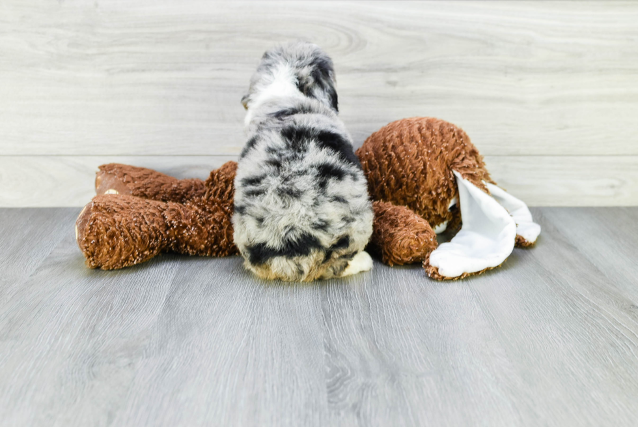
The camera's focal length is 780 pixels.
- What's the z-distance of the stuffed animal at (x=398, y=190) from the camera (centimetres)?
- 82.3 cm.
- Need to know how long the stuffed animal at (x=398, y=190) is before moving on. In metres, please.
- 0.460 m.
